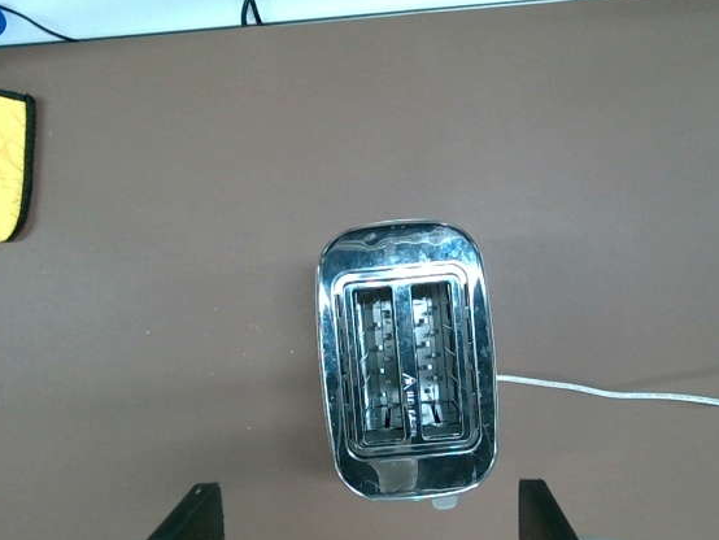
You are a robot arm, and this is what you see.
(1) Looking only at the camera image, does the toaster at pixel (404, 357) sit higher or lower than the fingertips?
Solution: Higher
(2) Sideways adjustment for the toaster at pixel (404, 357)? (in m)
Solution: Right by 0.014 m
